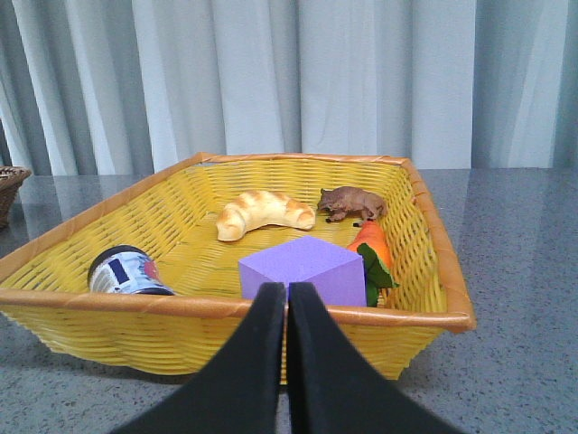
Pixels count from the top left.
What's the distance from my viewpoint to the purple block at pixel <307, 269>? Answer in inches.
10.7 inches
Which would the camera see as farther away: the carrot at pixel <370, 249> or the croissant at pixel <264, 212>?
the croissant
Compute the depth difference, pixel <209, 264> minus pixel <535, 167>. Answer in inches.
-11.6 inches
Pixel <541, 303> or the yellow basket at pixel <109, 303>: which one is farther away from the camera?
pixel <541, 303>
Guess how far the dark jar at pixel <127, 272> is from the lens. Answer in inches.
11.9 inches
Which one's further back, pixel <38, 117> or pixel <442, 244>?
pixel <38, 117>
